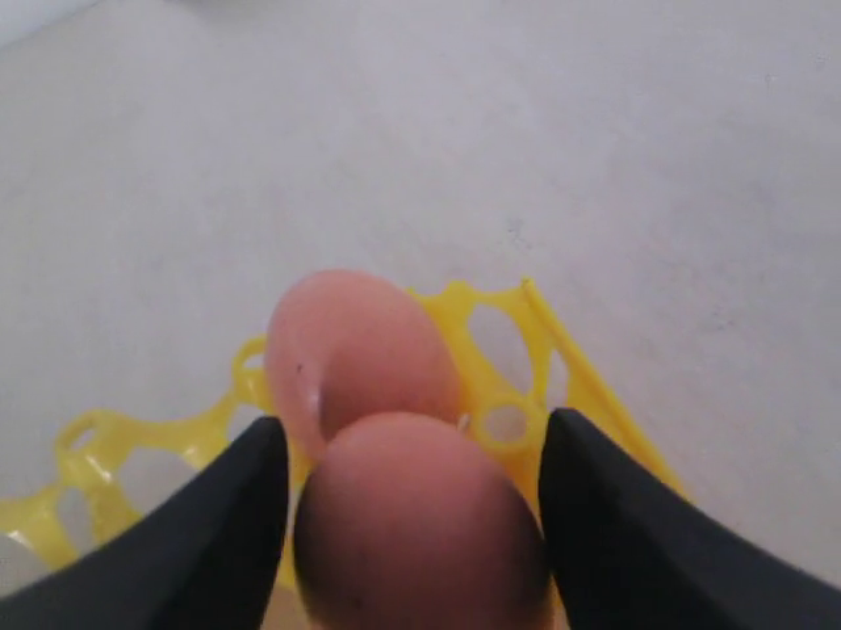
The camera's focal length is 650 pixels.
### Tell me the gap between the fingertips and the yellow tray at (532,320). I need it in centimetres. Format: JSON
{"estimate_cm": 9.6}

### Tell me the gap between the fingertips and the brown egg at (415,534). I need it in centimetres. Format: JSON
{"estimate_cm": 2.7}

